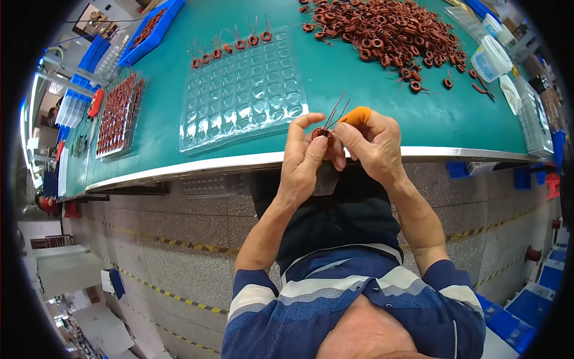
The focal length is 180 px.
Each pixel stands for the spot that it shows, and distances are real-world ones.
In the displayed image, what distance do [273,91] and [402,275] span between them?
408 mm

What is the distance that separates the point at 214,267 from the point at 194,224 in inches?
12.88

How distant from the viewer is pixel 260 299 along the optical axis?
242mm

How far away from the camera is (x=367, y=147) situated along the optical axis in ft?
0.64

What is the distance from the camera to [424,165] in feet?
3.12

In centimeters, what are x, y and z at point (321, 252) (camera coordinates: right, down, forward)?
(6.1, 15.3, 39.6)

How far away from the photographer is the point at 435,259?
0.814ft

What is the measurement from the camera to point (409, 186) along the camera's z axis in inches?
8.98

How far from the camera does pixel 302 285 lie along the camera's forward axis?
0.29 meters

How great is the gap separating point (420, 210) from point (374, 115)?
17.8cm

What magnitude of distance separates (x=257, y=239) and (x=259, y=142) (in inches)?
7.17

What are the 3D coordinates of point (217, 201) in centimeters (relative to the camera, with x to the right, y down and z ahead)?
(-49.5, 10.2, 110.3)

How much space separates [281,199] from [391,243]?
364mm

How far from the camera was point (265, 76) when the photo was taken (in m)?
0.33

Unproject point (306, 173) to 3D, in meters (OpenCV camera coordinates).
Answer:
(0.015, -0.015, 0.226)

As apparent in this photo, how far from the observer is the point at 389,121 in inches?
7.27

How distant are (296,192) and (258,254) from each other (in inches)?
6.29

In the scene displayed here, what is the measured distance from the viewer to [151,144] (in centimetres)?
38.1
